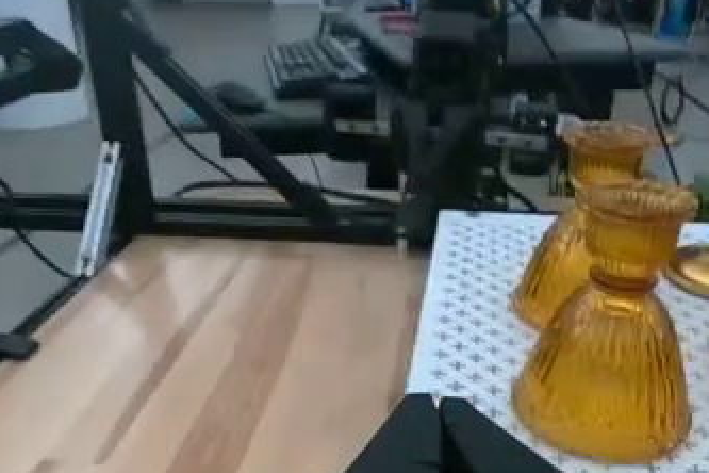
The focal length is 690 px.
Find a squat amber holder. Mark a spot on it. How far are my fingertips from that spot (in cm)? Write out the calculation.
Where the fingertips would meet: at (436, 425), depth ≈ 10.9 cm
Squat amber holder: at (599, 390), depth ≈ 24.8 cm
Ahead = object depth − fingertip depth = 24.8 − 10.9 = 13.9 cm
Right of the fingertips ≈ 7.2 cm
Down from the fingertips ≈ 1.2 cm
Distance = √(ahead² + right² + down²) = √(13.9² + 7.2² + 1.2²) = 15.7 cm
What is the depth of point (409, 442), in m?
0.085
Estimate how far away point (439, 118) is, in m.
0.537
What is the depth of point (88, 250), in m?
0.703
